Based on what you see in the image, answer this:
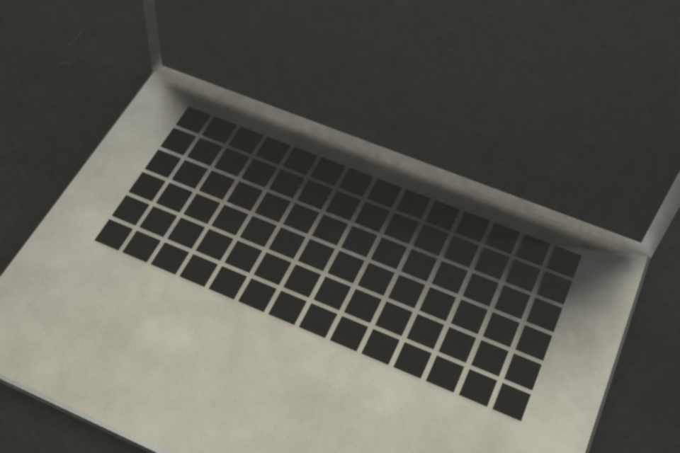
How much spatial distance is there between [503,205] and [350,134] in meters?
0.104

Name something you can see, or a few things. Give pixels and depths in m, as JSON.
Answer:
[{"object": "laptop", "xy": [358, 228], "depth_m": 0.545}]

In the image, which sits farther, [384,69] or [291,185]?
[291,185]

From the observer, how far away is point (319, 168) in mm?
568

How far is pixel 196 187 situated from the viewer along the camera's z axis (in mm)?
560

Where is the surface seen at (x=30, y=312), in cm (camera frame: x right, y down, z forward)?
(-17.3, 4.8, 51.4)

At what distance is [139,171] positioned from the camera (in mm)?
566

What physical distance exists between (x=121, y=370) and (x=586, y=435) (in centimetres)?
24.9

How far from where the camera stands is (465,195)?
0.561m

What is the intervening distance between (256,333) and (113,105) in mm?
200

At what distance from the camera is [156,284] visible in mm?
525

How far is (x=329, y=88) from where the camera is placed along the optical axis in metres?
0.551

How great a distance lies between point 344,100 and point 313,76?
0.024m

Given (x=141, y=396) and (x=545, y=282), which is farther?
(x=545, y=282)

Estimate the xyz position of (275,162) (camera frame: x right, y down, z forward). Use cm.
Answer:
(-4.0, -4.0, 57.0)

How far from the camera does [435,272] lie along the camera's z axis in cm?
53.2

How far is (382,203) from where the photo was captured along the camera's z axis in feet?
1.822

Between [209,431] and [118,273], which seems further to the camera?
[118,273]
